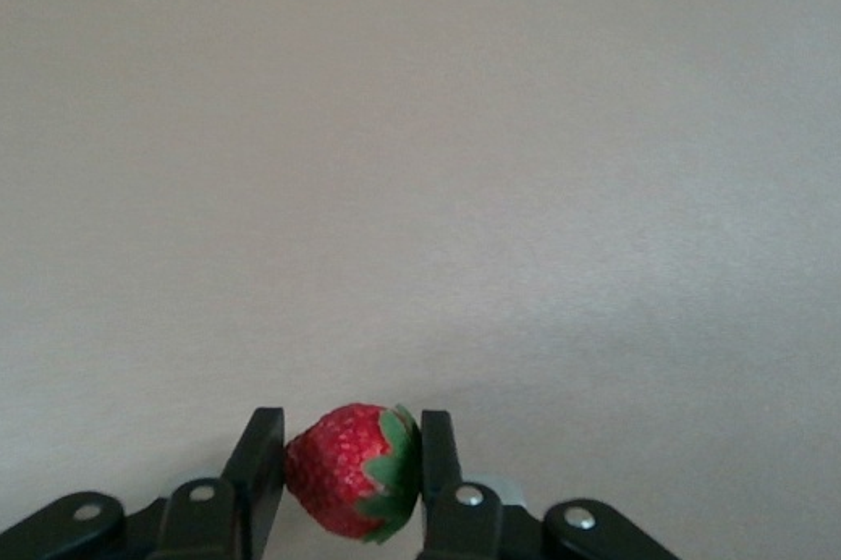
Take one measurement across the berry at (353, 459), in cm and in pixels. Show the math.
Actual span ≈ 2.9 cm
Edges: (353, 403), (353, 539)
Apparent span = 539 - 403 = 136 px
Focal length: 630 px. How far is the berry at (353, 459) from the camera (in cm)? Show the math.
Depth = focal length × actual span / apparent span = 630 × 2.9 / 136 = 13.4 cm
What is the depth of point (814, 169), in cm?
25.8
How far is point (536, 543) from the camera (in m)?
0.111
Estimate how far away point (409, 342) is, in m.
0.216
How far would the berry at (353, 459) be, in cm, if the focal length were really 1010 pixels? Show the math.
Depth = focal length × actual span / apparent span = 1010 × 2.9 / 136 = 21.5 cm
